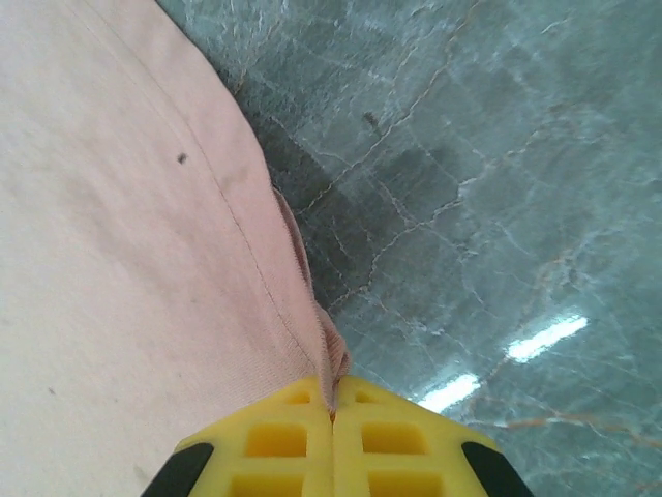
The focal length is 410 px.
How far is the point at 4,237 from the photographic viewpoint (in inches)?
6.74

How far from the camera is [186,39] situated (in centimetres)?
14.5

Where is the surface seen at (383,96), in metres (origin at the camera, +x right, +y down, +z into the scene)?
(0.016, -0.050, 0.136)

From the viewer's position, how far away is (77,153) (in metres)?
0.158

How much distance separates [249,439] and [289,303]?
0.252 ft

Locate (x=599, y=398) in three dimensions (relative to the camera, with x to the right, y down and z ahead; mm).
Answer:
(90, 52, 137)

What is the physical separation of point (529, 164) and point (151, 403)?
172 mm

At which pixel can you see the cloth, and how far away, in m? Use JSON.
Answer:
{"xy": [124, 259], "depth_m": 0.161}

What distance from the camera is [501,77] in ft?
0.420

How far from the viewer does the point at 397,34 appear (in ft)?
0.433

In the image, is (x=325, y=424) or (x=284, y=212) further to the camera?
(x=284, y=212)

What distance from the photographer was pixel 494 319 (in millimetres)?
140

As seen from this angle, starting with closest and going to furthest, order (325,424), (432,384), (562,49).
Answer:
(325,424), (562,49), (432,384)

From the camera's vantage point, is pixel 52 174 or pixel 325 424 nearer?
pixel 325 424

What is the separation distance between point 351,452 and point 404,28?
0.413 ft

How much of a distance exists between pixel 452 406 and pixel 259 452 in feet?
0.321

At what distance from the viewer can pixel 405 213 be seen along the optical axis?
140 mm

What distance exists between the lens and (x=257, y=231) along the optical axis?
0.480 feet
